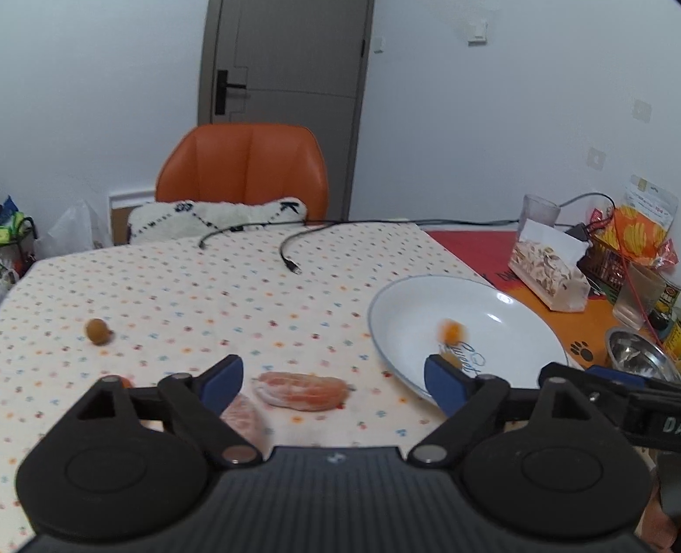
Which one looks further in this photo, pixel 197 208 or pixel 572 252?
pixel 197 208

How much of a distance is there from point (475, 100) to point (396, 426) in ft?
3.703

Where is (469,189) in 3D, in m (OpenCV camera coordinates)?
(0.465, -0.314, 1.077)

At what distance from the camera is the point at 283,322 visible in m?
0.330

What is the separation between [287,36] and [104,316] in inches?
64.18

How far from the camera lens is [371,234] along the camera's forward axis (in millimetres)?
563

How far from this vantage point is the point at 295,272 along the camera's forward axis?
0.422 m

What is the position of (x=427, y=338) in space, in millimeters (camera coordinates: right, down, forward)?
(89, 64, 320)

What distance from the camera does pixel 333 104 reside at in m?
1.605

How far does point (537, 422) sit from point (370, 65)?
1.889 metres

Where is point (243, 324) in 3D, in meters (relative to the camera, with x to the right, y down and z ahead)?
(-0.099, 0.049, 0.318)

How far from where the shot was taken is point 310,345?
12.02 inches

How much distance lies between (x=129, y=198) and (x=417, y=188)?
141.6 centimetres

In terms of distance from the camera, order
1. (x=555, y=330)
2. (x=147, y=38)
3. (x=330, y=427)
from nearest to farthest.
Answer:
1. (x=330, y=427)
2. (x=555, y=330)
3. (x=147, y=38)

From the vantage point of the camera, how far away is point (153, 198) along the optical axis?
1.431m

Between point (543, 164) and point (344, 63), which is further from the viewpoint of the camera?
point (344, 63)

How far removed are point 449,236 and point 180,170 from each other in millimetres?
697

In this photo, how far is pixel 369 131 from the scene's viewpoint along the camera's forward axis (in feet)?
5.340

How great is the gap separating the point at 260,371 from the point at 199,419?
0.663 feet

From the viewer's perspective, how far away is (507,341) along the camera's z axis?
0.321 meters

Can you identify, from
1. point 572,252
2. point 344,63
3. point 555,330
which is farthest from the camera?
point 344,63

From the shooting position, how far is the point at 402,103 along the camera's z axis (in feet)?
4.394

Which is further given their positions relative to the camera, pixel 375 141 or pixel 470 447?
pixel 375 141
